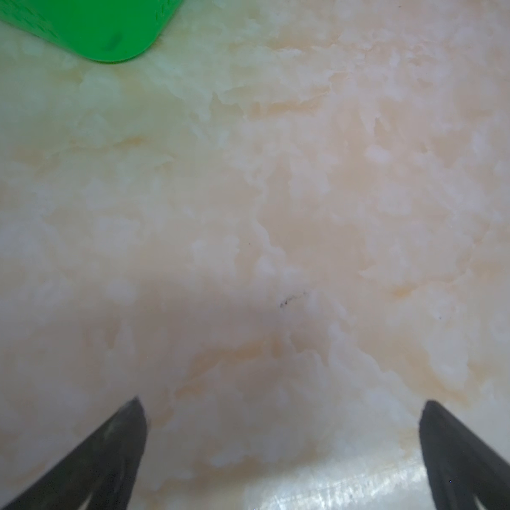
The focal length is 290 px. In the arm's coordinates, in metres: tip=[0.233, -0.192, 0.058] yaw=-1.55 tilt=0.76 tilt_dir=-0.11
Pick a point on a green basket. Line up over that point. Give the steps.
Green basket: pixel (107, 30)
Where the gripper would land: (264, 392)
Offset right in the image ≈ -0.091 m
Offset up in the image ≈ 0.178 m
Image right, in the arm's axes = (cos(yaw), sin(yaw)) = (cos(-1.55), sin(-1.55)) = (0.021, -1.000)
Image up, in the arm's axes = (-sin(yaw), cos(yaw)) = (1.000, 0.021)
Move = offset right × image right + offset up × image up = -0.091 × (0.021, -1.000) + 0.178 × (1.000, 0.021) = (0.176, 0.095) m
Target = tip + move = (0.233, -0.192) + (0.176, 0.095) = (0.409, -0.097) m
Distance to move = √(0.176² + 0.095²) = 0.200 m
Lined up already (within 0.02 m)? 0.200 ≥ 0.02, so no
